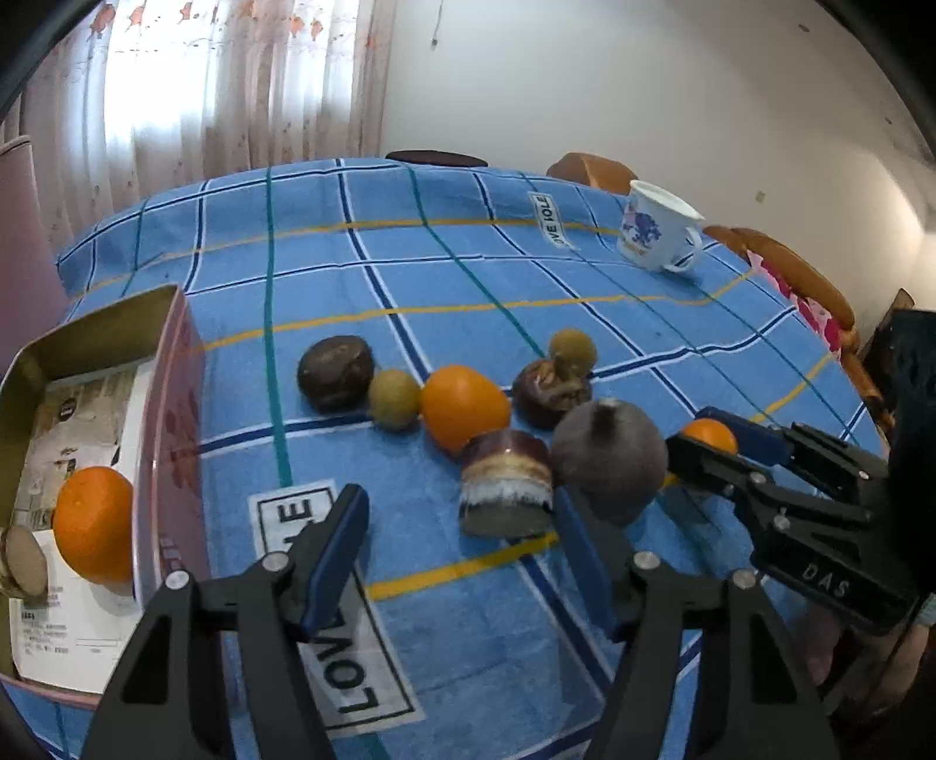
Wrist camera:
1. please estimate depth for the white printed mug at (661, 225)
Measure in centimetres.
33.3 centimetres
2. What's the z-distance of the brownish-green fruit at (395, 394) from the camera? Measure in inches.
5.8 inches
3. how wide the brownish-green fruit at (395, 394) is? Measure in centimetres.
2.2 centimetres
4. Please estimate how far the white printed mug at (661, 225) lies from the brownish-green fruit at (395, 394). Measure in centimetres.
38.0 centimetres
